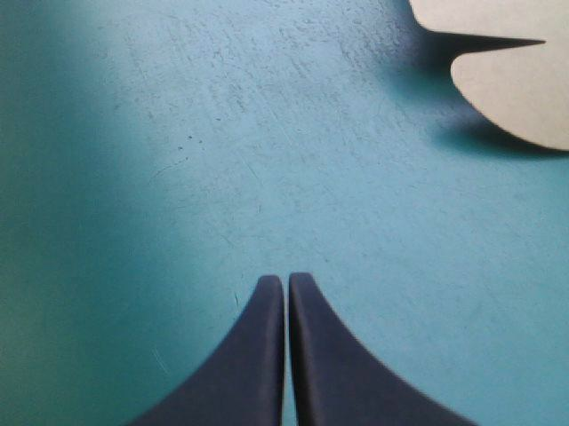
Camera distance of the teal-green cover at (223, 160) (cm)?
Approx. 34.7 cm
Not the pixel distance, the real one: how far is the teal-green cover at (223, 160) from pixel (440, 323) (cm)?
Approx. 19.3 cm
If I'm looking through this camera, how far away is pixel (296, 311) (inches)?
Approx. 3.7 in
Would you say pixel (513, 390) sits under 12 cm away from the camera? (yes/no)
No
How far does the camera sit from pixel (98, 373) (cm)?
Approx. 25.3 cm
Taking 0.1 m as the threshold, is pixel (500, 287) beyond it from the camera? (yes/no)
Yes
